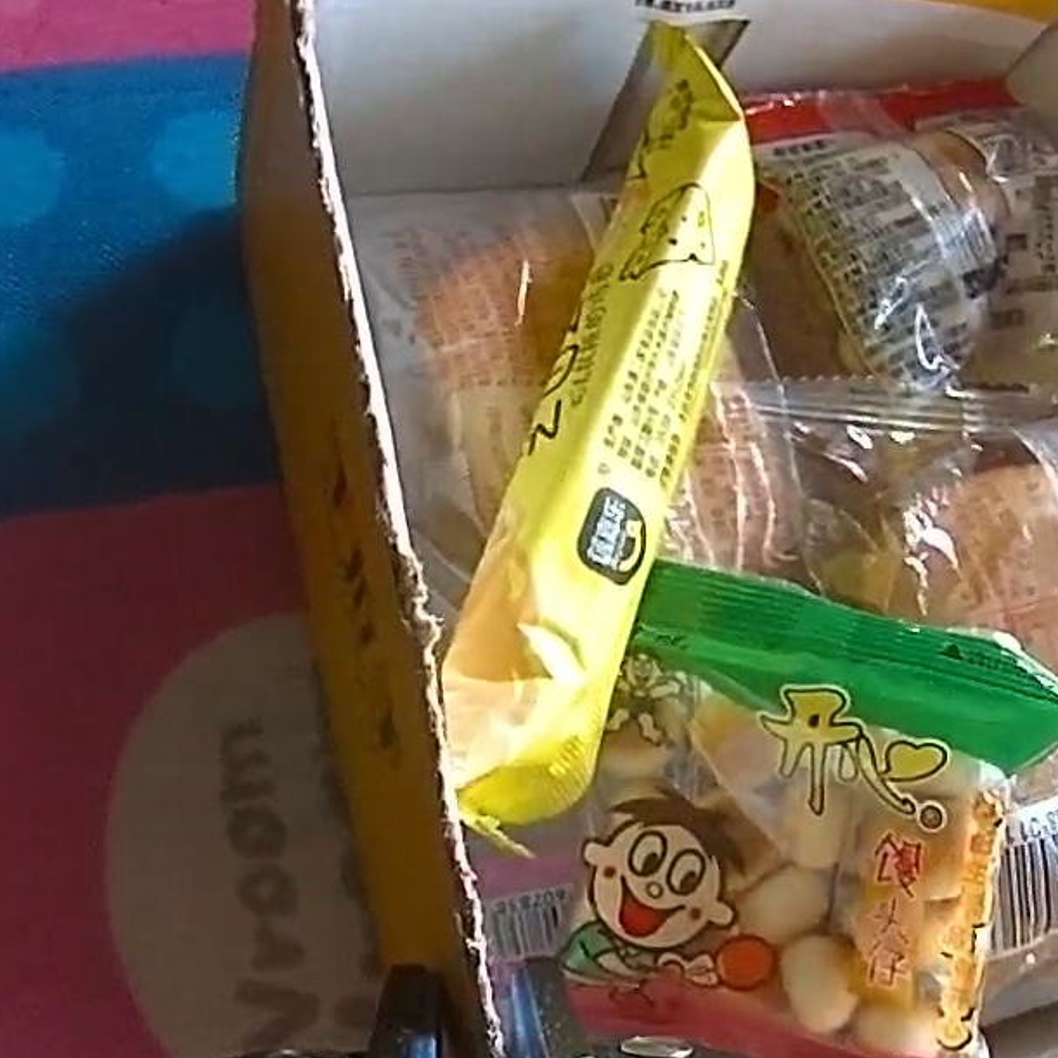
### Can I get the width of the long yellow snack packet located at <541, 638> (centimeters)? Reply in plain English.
The width across the long yellow snack packet located at <541, 638> works out to 2.1 centimetres.

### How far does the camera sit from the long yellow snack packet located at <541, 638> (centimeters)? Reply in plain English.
From the viewpoint of this photo, the long yellow snack packet located at <541, 638> is 15.6 centimetres away.

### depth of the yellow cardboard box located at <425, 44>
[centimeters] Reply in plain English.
From where the picture was taken, the yellow cardboard box located at <425, 44> is about 18.8 centimetres away.

